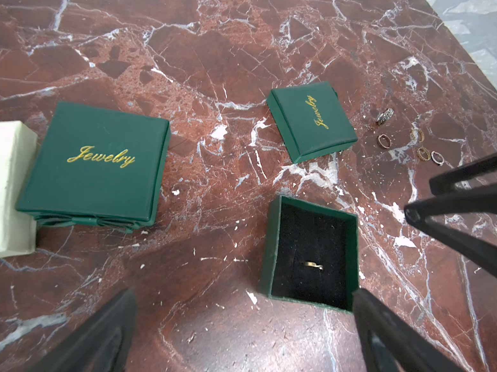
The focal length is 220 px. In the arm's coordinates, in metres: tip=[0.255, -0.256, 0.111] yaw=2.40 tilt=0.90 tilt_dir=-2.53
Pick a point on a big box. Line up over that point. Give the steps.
Big box: pixel (93, 161)
Where the gripper would land: (216, 290)
Offset right in the image ≈ -0.102 m
Offset up in the image ≈ 0.084 m
Image right, in the arm's axes = (cos(yaw), sin(yaw)) = (cos(2.40), sin(2.40)) = (-0.737, 0.675)
Image up, in the arm's axes = (-sin(yaw), cos(yaw)) = (-0.675, -0.737)
Move = offset right · image right + offset up · image up = -0.102 · (-0.737, 0.675) + 0.084 · (-0.675, -0.737) = (0.018, -0.131) m
Target = tip + move = (0.255, -0.256) + (0.018, -0.131) = (0.273, -0.387) m
Distance to move = √(0.018² + (-0.131)²) = 0.132 m
Lined up before moving (within 0.02 m)? 0.132 ≥ 0.02, so no
